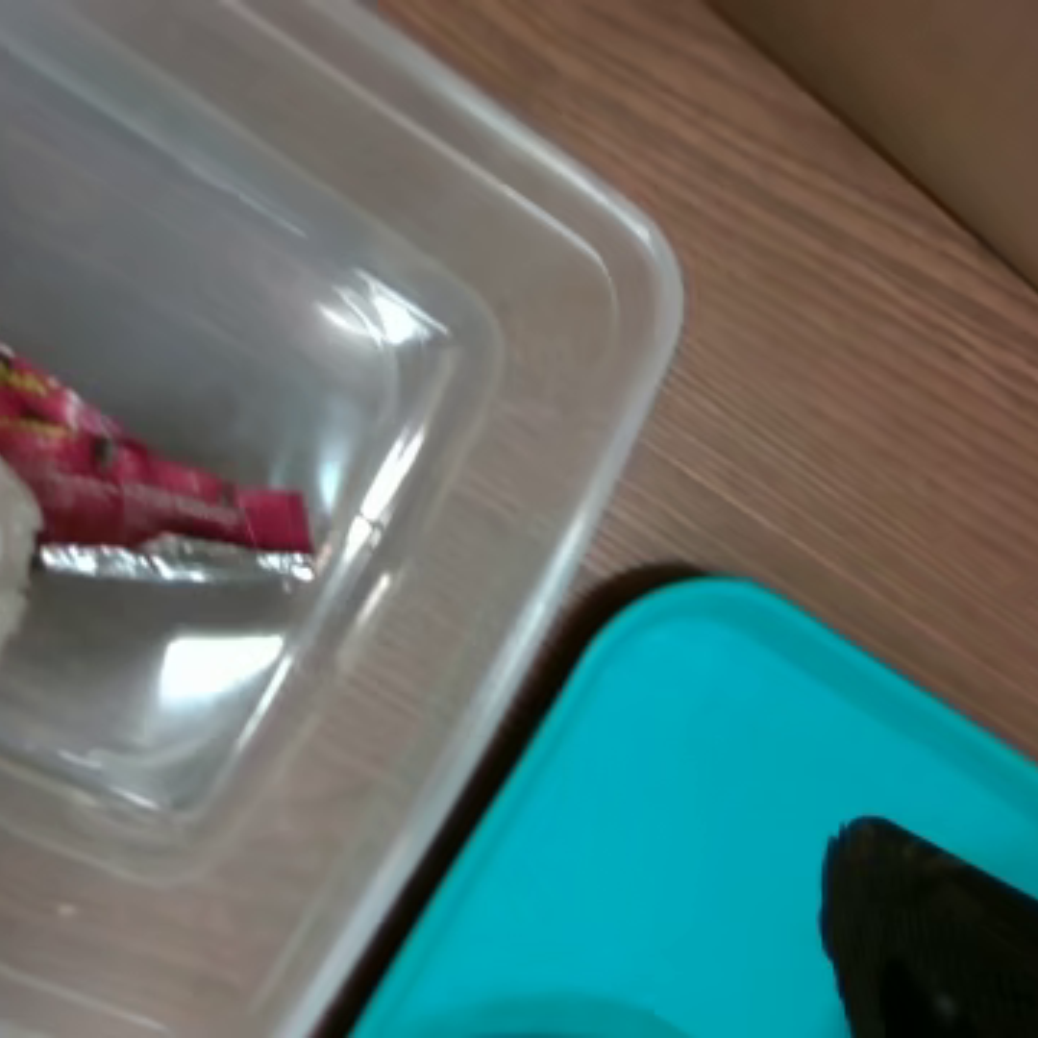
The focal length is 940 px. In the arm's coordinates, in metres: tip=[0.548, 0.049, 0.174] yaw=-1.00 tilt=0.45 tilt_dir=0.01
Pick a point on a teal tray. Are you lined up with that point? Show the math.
Teal tray: at (618, 924)
Spot straight below the gripper: (224, 592)
Offset right in the image ≈ 0.126 m
Offset up in the image ≈ -0.113 m
Image right, in the arm's axes = (cos(yaw), sin(yaw)) = (cos(-1.00), sin(-1.00)) = (0.540, -0.841)
Image up, in the arm's axes = (-sin(yaw), cos(yaw)) = (0.841, 0.540)
Move = offset right × image right + offset up × image up = 0.126 × (0.540, -0.841) + (-0.113) × (0.841, 0.540) = (-0.027, -0.167) m
Target = tip + move = (0.548, 0.049) + (-0.027, -0.167) = (0.521, -0.118) m
Length of the move = √((-0.027)² + (-0.167)²) = 0.169 m
Lined up (within 0.02 m)? 0.169 ≥ 0.02, so no
